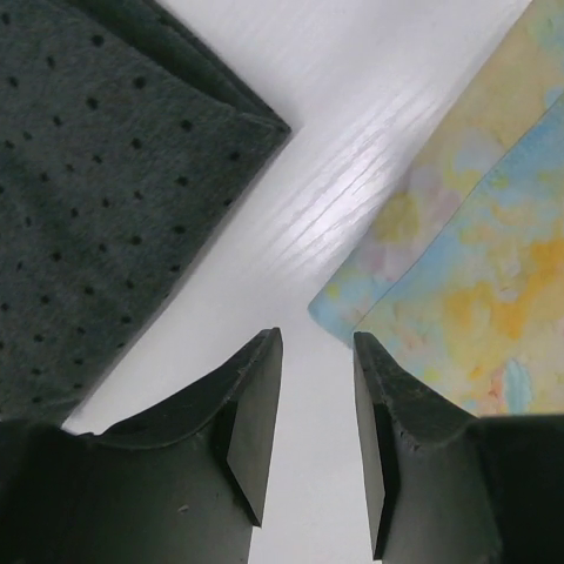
tool tip to the floral fabric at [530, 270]:
9.8 cm.
